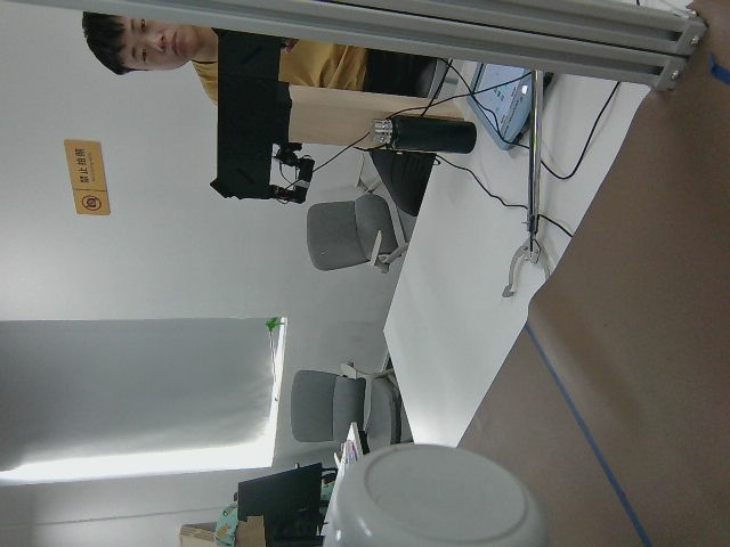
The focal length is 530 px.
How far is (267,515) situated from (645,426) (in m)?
1.741

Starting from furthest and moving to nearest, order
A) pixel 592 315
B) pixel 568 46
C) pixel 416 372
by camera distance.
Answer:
pixel 416 372, pixel 592 315, pixel 568 46

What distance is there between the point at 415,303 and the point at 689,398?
100.2 cm

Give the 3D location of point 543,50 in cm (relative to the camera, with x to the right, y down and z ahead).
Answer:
(15.6, -19.4, 46.3)

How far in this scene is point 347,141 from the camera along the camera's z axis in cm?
120.0

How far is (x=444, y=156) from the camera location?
4.274ft

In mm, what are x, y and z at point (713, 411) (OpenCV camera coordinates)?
(314, 127, 475)

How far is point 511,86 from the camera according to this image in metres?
0.955

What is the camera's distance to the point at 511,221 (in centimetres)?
100.5

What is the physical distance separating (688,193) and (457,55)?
25.9 centimetres

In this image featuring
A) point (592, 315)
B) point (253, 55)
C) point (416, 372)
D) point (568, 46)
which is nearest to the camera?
point (568, 46)

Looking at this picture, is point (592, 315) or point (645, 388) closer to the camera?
point (645, 388)

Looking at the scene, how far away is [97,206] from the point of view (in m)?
2.624

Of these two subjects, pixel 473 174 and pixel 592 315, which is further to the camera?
pixel 473 174

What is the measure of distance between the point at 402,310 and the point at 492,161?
63.1 cm

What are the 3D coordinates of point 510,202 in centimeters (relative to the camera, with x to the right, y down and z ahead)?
(27.6, -13.4, 101.2)

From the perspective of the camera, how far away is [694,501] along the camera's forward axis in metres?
0.492

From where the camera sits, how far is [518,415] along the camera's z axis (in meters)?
0.788

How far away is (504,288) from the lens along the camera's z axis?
1.001 meters

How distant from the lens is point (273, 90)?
108.6cm

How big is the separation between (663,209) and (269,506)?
1.853 metres

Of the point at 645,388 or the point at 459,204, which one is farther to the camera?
the point at 459,204

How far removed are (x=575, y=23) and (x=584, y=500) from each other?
53.6 cm
